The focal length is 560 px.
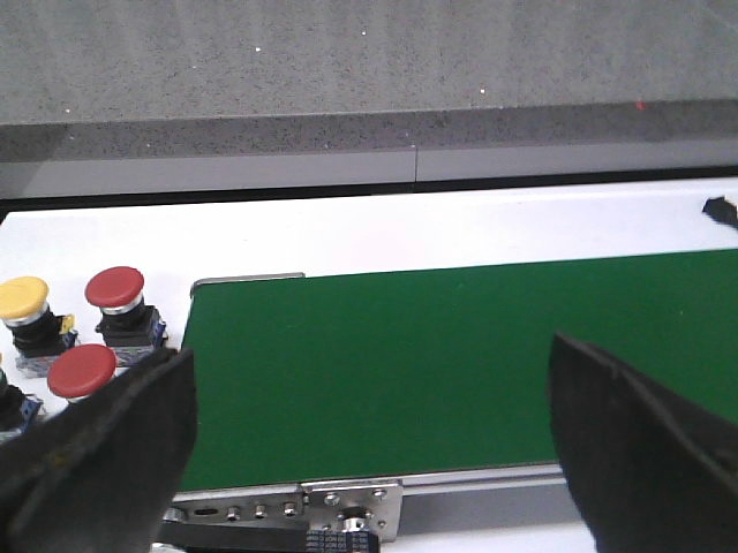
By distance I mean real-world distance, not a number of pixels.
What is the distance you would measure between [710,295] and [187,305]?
39.2 cm

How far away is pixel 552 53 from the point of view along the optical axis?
0.611 metres

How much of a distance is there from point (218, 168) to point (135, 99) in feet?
0.320

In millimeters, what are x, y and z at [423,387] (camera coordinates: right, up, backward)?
(31, -80, -331)

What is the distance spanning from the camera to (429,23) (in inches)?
26.91

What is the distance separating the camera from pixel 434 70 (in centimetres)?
58.3

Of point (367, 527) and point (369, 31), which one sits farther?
point (369, 31)

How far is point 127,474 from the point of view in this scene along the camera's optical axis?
80 mm

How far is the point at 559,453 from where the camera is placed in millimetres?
103

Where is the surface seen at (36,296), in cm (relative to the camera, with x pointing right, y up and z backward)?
(-22.3, -3.1, -38.1)

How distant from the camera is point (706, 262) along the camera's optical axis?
407mm

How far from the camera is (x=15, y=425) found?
363mm

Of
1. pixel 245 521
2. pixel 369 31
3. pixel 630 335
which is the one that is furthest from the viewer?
pixel 369 31

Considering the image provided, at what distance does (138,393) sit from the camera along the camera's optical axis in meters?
0.084

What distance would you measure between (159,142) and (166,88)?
0.210 ft

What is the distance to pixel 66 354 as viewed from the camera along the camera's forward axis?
343 mm

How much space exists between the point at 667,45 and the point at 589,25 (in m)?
0.090

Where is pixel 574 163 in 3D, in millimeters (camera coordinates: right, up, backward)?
(211, 91, -586)

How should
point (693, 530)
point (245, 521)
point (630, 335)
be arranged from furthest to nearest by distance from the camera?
1. point (630, 335)
2. point (245, 521)
3. point (693, 530)

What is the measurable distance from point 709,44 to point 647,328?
42.9 centimetres

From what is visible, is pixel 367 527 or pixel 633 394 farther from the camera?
pixel 367 527

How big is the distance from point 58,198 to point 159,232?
123mm

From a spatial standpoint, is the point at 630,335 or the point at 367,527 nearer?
the point at 367,527
